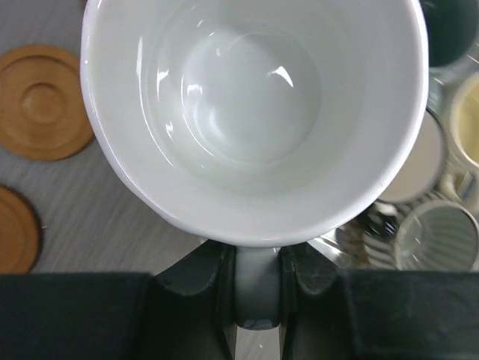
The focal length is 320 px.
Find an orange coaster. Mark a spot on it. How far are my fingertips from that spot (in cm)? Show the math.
Where the fingertips would meet: pixel (257, 221), depth ~ 14.9 cm
Orange coaster: pixel (32, 105), depth ~ 30.6 cm
Ahead = object depth - fingertip depth = 30.6 - 14.9 = 15.7 cm
Right of the fingertips ~ -21.7 cm
Down from the fingertips ~ -9.1 cm
Total distance = sqrt(ahead**2 + right**2 + down**2) = sqrt(15.7**2 + (-21.7)**2 + (-9.1)**2) = 28.3 cm
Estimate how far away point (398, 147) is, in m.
0.088
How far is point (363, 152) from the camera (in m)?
0.099
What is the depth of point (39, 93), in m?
0.306
